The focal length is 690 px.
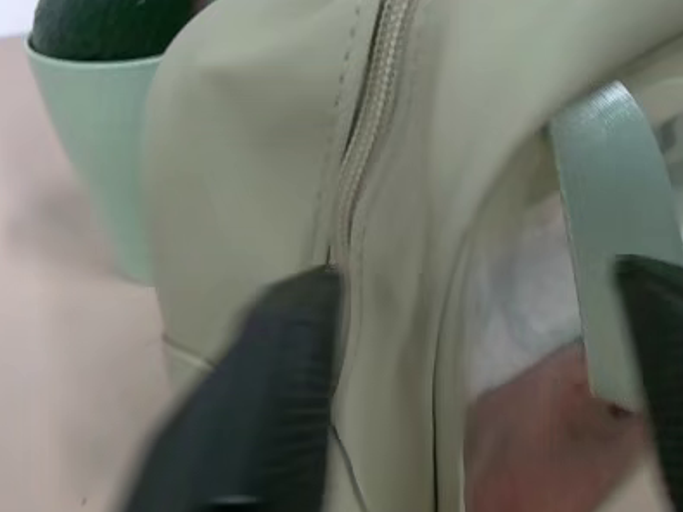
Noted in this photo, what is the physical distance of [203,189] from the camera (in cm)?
14.3

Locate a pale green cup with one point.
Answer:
(102, 142)

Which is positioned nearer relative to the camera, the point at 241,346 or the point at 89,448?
the point at 241,346

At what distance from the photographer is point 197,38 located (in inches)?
5.89

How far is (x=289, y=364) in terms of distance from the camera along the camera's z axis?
80mm

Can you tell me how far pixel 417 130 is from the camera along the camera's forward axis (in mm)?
114

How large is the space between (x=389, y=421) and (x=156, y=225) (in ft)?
0.214

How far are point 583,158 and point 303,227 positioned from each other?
0.174 feet

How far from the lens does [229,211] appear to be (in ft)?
0.462

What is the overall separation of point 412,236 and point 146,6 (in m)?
0.165

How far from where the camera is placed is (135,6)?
0.239 m

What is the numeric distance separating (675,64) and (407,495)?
99mm

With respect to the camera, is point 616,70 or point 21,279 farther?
point 21,279

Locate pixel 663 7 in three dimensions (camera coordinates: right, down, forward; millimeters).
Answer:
(58, -45, 118)

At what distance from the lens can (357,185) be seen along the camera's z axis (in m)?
0.123

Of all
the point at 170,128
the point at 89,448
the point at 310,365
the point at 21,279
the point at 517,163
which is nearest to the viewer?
the point at 310,365

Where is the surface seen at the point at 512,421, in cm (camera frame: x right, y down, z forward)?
(3.5, 3.4, 13.8)

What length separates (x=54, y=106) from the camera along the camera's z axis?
0.256 meters
